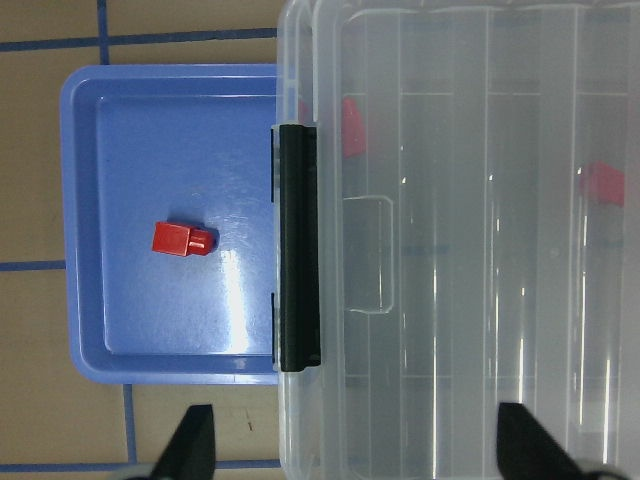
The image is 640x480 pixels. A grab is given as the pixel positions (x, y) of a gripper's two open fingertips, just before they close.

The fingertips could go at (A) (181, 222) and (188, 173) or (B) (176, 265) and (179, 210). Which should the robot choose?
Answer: B

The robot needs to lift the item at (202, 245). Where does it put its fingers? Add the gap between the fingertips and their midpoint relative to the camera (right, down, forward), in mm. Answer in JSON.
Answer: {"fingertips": [[183, 263], [189, 215]], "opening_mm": 53, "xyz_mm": [-148, 0, 497]}

